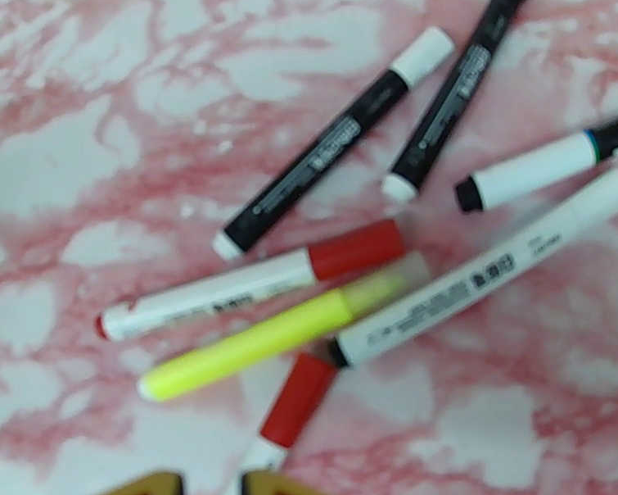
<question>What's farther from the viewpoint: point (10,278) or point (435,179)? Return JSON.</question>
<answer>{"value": "point (10,278)"}</answer>
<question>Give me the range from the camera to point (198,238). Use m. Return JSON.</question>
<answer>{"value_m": 0.254}</answer>
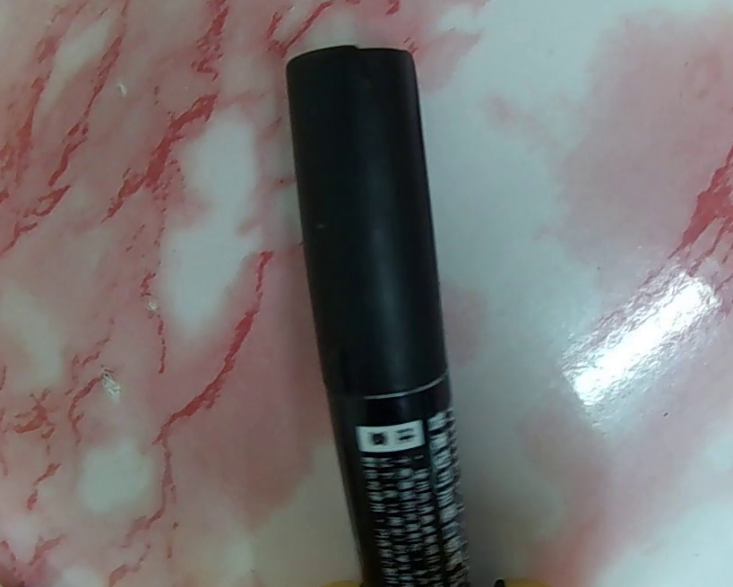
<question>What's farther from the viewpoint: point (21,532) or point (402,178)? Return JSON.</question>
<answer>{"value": "point (21,532)"}</answer>
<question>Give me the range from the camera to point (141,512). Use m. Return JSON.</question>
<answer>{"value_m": 0.090}</answer>
